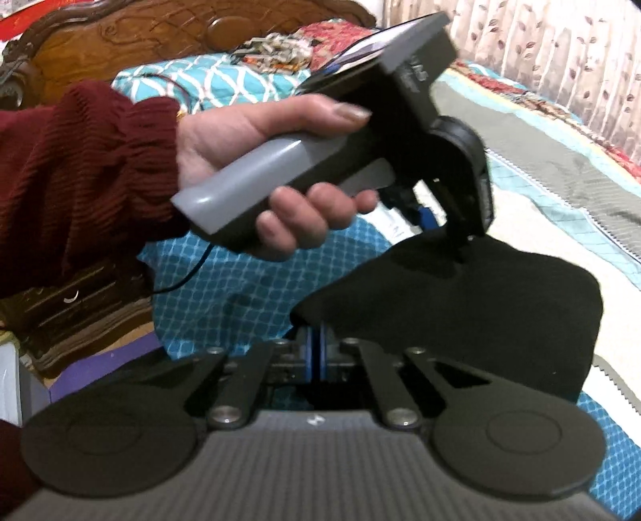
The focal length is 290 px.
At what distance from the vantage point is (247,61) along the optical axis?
0.749m

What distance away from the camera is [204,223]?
0.456 ft

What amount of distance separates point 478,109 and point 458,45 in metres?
0.803

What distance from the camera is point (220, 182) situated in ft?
0.461

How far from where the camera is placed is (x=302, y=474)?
0.041m

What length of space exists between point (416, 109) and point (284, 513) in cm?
16.7

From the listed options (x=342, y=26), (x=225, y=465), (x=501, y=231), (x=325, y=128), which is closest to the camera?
(x=225, y=465)

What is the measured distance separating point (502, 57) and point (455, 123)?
135.3cm

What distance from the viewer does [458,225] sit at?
0.710 ft

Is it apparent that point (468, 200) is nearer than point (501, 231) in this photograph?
Yes

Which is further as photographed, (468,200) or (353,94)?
(468,200)

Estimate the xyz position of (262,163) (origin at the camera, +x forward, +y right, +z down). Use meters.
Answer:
(0.142, -0.026, -0.047)

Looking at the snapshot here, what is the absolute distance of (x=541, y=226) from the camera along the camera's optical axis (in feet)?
1.277

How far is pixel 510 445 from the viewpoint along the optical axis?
41 millimetres

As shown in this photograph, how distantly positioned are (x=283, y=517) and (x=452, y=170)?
0.601 ft

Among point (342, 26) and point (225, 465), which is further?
point (342, 26)

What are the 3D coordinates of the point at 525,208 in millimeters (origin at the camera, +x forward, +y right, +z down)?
(426, 363, -90)

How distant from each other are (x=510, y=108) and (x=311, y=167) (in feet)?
2.665

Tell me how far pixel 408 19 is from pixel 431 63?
1.593 m

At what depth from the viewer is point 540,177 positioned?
47.8 centimetres

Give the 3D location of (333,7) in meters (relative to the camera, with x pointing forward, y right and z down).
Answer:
(1.044, 0.087, -1.175)

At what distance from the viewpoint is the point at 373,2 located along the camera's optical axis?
1.161 meters

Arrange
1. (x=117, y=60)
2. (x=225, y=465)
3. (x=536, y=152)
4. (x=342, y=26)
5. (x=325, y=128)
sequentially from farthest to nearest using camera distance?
(x=342, y=26)
(x=117, y=60)
(x=536, y=152)
(x=325, y=128)
(x=225, y=465)
